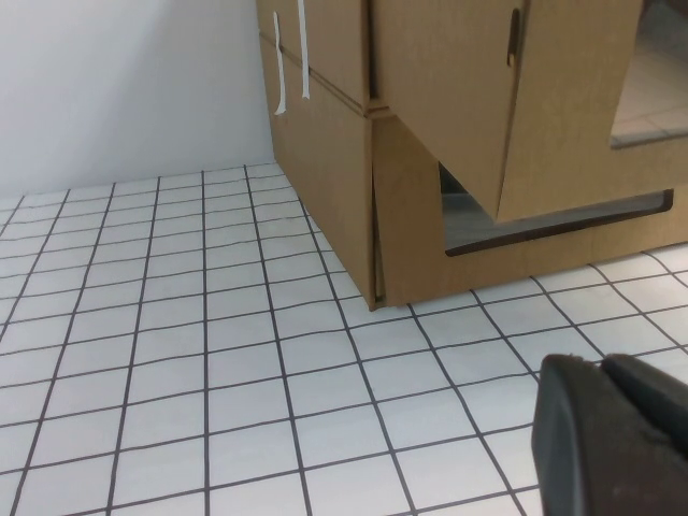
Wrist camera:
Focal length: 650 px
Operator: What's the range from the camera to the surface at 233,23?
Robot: approximately 65.6 cm
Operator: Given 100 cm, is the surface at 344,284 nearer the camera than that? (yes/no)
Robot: yes
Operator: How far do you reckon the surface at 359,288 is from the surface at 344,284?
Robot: approximately 2.0 cm
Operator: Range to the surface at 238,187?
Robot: approximately 67.7 cm
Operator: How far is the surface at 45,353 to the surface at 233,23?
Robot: approximately 38.4 cm
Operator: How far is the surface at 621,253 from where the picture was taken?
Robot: approximately 49.5 cm
